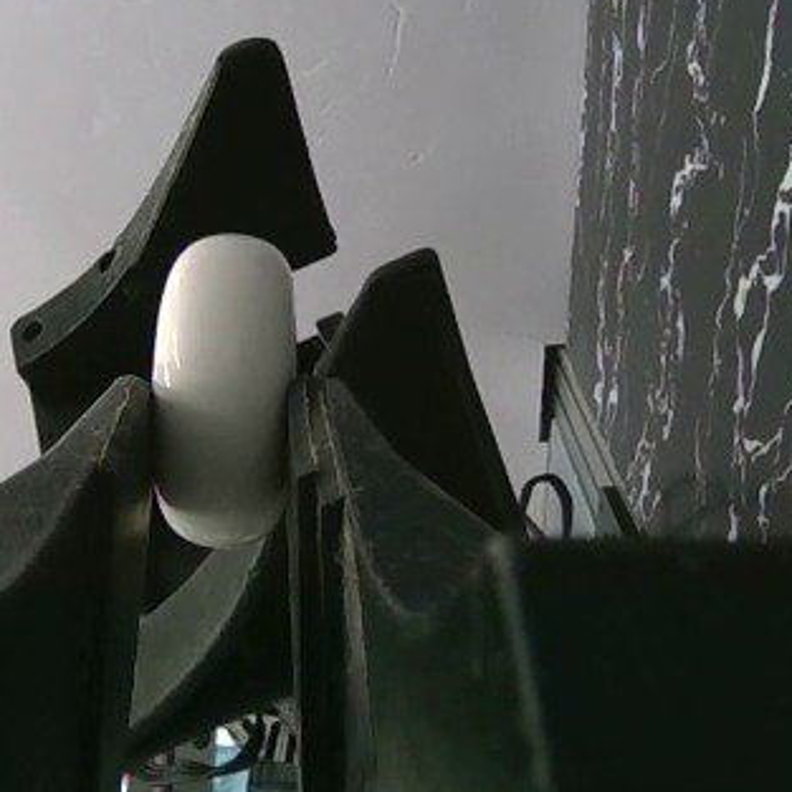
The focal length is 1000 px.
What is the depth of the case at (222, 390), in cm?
15.0
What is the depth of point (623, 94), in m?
0.644
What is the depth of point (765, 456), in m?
0.414
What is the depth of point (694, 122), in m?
0.502
